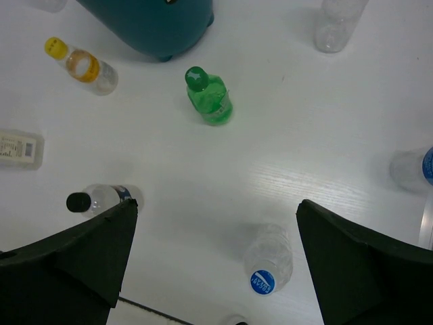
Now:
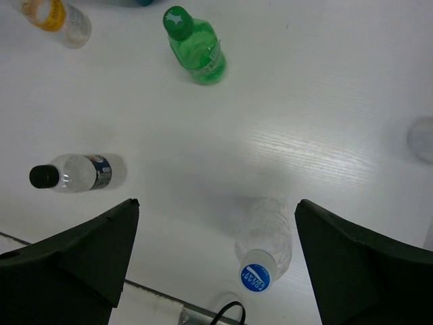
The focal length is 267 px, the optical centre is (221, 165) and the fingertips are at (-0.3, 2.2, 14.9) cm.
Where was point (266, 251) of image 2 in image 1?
[271, 262]
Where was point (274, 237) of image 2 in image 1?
[277, 251]
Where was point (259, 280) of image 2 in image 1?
[266, 284]
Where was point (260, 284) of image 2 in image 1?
[267, 287]
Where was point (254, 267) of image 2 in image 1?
[261, 272]
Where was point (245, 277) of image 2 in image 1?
[254, 282]
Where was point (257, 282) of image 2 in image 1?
[264, 286]
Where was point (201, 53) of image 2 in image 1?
[213, 101]
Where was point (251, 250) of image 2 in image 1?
[258, 260]
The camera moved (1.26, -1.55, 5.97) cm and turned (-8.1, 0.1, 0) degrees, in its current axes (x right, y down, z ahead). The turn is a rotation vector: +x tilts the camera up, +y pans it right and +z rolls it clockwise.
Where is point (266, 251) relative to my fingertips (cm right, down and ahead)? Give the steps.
In image 1: (271, 262)
Lens distortion: small
Without the rotation = (271, 262) rotated by (8.1, -0.1, 0) degrees = (269, 221)
Disparity in y = 221 - 251 = -30 px
Pixels from centre = 221 - 165 = 56 px
Depth = (focal length * move down - pixels from centre * move ahead) / disparity = (267 * (-1.55) - 56 * 5.97) / (-30) = (-413.85 - 334.32) / (-30) = -748.17 / (-30) = 24.9 cm
Right of the camera = (x - centre x) * depth / focal length = (266 - 221) * 24.9 / 267 = 4.2 cm
Down from the camera = (y - centre y) * depth / focal length = (251 - 165) * 24.9 / 267 = 8.0 cm
From the fingertips = (right, down, depth) - fingertips = (4.2, 8.0, 24.9) - (-0.3, 2.2, 14.9) = (4.5, 5.8, 10.0) cm
Between the fingers? no
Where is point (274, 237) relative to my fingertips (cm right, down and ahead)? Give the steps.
In image 1: (277, 251)
Lens distortion: small
Without the rotation = (277, 251) rotated by (8.1, -0.1, 0) degrees = (275, 211)
Disparity in y = 211 - 237 = -26 px
Pixels from centre = 211 - 165 = 46 px
Depth = (focal length * move down - pixels from centre * move ahead) / disparity = (267 * (-1.55) - 46 * 5.97) / (-26) = (-413.85 - 274.62) / (-26) = -688.47 / (-26) = 26.5 cm
Right of the camera = (x - centre x) * depth / focal length = (274 - 221) * 26.5 / 267 = 5.3 cm
Down from the camera = (y - centre y) * depth / focal length = (237 - 165) * 26.5 / 267 = 7.1 cm
From the fingertips = (right, down, depth) - fingertips = (5.3, 7.1, 26.5) - (-0.3, 2.2, 14.9) = (5.6, 4.9, 11.6) cm
Between the fingers? no
